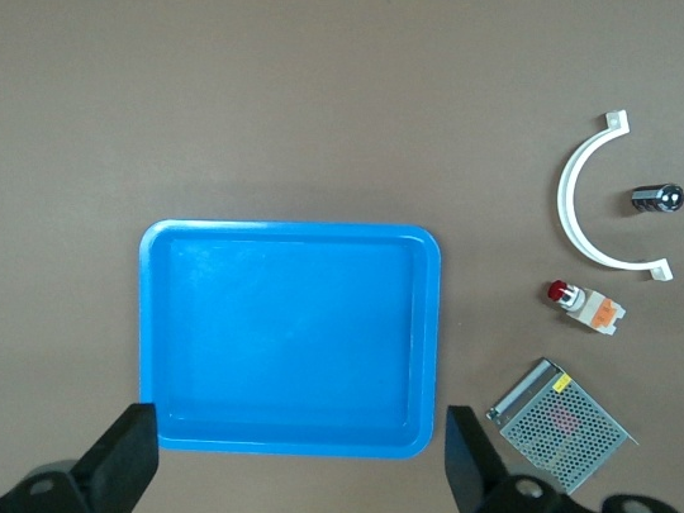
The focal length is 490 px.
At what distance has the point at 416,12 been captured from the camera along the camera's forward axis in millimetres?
547

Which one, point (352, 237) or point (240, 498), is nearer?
point (352, 237)

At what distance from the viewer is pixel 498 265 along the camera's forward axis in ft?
1.879

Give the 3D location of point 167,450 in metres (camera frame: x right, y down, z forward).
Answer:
(-0.210, 0.233, 0.587)

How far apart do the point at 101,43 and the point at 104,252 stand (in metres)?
0.239

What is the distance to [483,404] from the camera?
587 millimetres

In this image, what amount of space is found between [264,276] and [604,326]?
1.275ft

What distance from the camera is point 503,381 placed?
58.5cm

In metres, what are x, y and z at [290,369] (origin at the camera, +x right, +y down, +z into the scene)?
(-0.061, 0.133, 0.580)

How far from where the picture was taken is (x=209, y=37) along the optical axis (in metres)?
0.547

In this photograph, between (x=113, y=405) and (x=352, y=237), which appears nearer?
(x=352, y=237)

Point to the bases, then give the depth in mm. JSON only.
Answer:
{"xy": [290, 341], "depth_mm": 577}

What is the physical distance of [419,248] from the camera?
548 millimetres

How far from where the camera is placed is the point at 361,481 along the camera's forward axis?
0.593 meters

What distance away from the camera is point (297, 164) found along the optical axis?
1.838 ft

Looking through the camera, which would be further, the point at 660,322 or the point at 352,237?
the point at 660,322

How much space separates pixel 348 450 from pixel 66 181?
449 mm

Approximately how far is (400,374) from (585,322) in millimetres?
215
